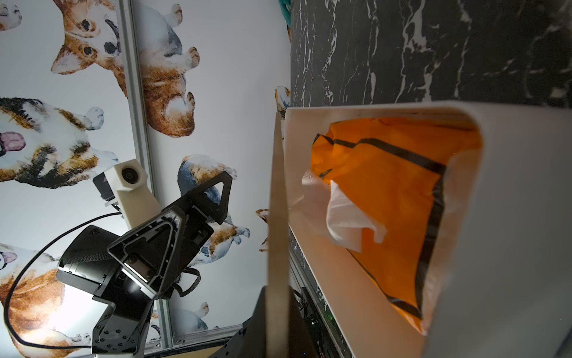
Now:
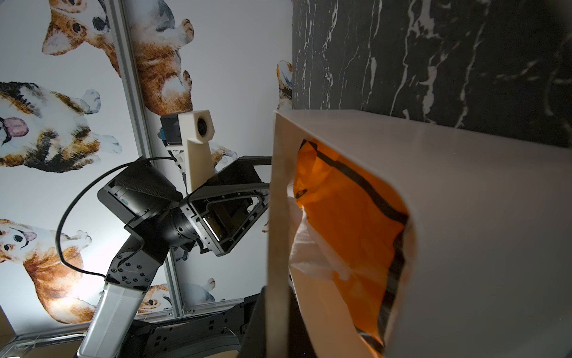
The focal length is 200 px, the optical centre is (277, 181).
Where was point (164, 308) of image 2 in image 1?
[151, 339]
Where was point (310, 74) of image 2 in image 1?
[310, 95]
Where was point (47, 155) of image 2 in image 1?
[41, 170]
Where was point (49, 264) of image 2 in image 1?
[27, 290]
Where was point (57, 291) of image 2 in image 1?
[31, 322]
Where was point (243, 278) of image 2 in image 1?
[239, 302]
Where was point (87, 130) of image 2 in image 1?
[86, 145]
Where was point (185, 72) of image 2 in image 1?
[189, 93]
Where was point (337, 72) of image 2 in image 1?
[338, 89]
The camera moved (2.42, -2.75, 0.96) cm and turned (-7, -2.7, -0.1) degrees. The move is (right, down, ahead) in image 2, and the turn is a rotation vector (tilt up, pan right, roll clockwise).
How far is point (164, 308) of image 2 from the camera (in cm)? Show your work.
Same point in image 1: (151, 339)
Lens distortion: small, but non-square pixels can throw off triangulation
Estimated depth ~ 73.1 cm
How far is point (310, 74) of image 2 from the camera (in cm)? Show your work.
Same point in image 1: (310, 95)
Lens distortion: small, but non-square pixels can throw off triangulation
Estimated depth ~ 37.7 cm
